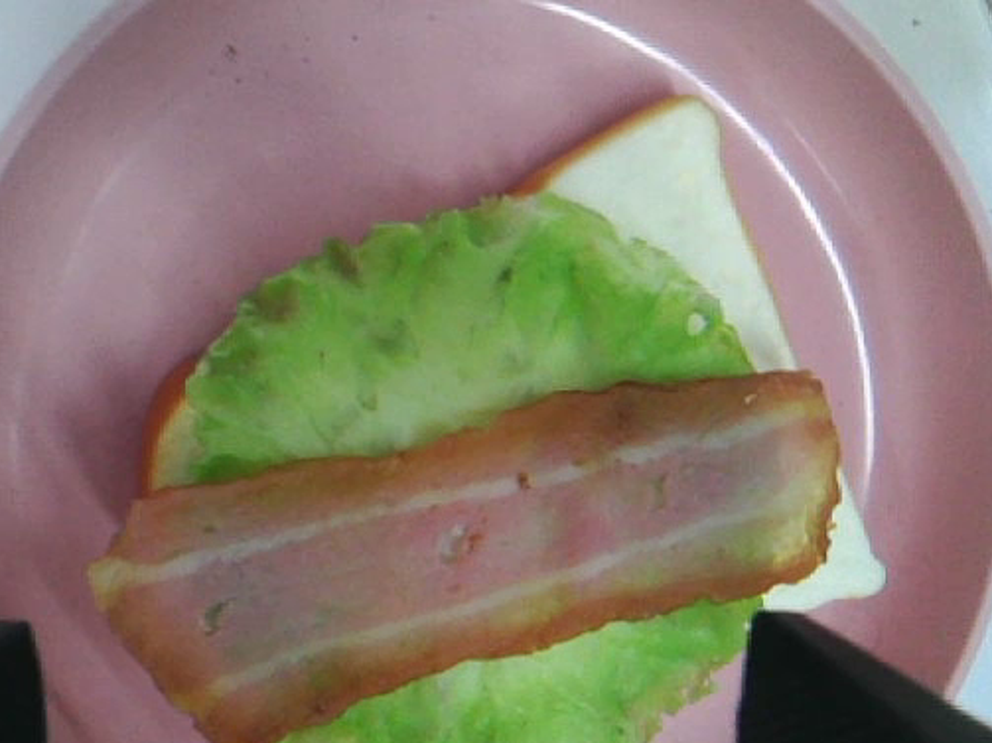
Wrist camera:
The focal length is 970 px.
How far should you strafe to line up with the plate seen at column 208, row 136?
Around 3.3 centimetres left.
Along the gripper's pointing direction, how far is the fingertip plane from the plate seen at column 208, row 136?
9.0 centimetres ahead.
